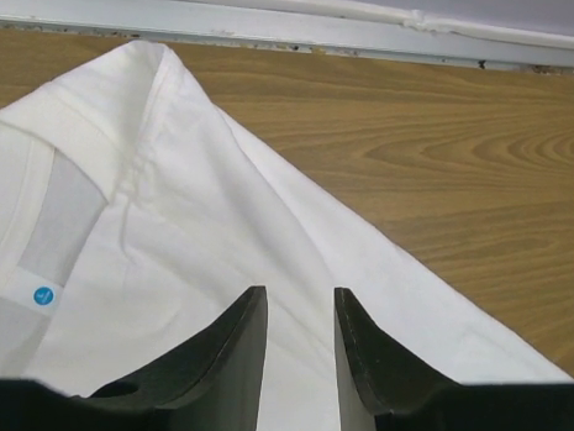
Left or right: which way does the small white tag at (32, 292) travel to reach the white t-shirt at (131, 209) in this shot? right
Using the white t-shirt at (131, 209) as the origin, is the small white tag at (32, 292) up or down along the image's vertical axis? down
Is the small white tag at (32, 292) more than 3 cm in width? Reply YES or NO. NO
